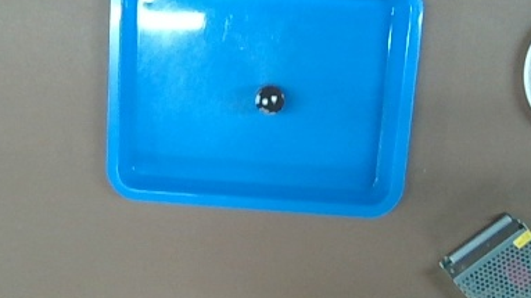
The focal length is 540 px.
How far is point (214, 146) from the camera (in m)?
0.63
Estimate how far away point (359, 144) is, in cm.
62.0
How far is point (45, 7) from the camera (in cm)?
61.7
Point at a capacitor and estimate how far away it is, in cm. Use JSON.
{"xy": [268, 97], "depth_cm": 57.1}
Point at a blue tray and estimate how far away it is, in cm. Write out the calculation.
Pixel: (186, 171)
Edge pixels: (108, 81), (413, 97)
Size in pixels = sqrt((413 - 108)^2 + (97 - 81)^2) = 305 px
Actual size: about 33.6 cm
Distance from the camera = focal length * actual size / size in pixels = 540 * 33.6 / 305 = 59.5 cm
